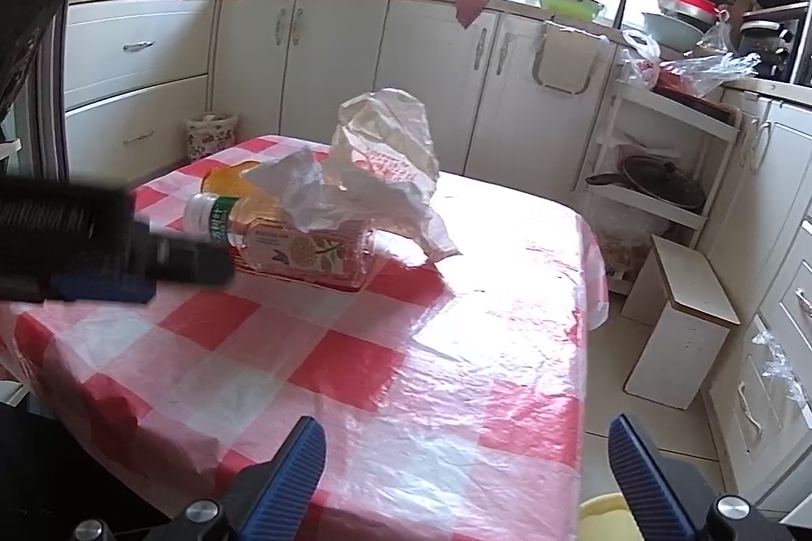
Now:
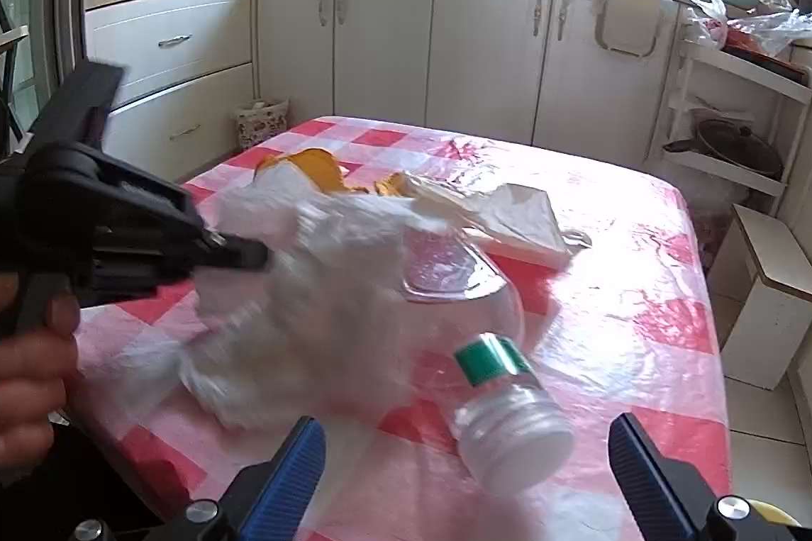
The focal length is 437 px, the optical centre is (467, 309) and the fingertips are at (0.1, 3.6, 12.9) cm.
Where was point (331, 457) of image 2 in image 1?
[248, 400]
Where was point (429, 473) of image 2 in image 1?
[322, 414]
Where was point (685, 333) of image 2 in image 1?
[556, 328]
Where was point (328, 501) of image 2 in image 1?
[243, 429]
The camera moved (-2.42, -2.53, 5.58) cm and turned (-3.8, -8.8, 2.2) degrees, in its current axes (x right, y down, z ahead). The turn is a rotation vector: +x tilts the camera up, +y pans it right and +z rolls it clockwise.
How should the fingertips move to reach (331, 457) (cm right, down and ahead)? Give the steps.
In image 1: (248, 400)
Lens distortion: large, but it has little effect on this depth
Without the rotation = (248, 400) rotated by (3.8, 8.8, -2.2) degrees = (331, 372)
Parallax in y = 372 - 457 = -85 px
Pixels from centre = 372 - 309 = 63 px
Depth = (focal length · move down - pixels from centre · move ahead) / parallax = (437 · (-2.53) - 63 · 5.58) / (-85) = (-1105.61 - 351.54) / (-85) = -1457.15 / (-85) = 17.1 cm
Right of the camera ≈ -5.8 cm
Down from the camera ≈ 6.3 cm
From the fingertips = (right, down, depth) - fingertips = (-5.8, 6.3, 17.1) - (0.1, 3.6, 12.9) = (-5.9, 2.7, 4.2) cm
Between the fingers? no
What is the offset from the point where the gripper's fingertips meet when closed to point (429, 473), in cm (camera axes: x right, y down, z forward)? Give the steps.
In image 1: (322, 414)
Lens distortion: small
Without the rotation = (322, 414) rotated by (3.8, 8.8, -2.2) degrees = (398, 384)
Parallax in y = 384 - 473 = -89 px
Pixels from centre = 384 - 309 = 75 px
Depth = (focal length · move down - pixels from centre · move ahead) / parallax = (437 · (-2.53) - 75 · 5.58) / (-89) = (-1105.61 - 418.5) / (-89) = -1524.11 / (-89) = 17.1 cm
Right of the camera ≈ -1.6 cm
Down from the camera ≈ 6.8 cm
From the fingertips = (right, down, depth) - fingertips = (-1.6, 6.8, 17.1) - (0.1, 3.6, 12.9) = (-1.7, 3.2, 4.2) cm
Between the fingers? no
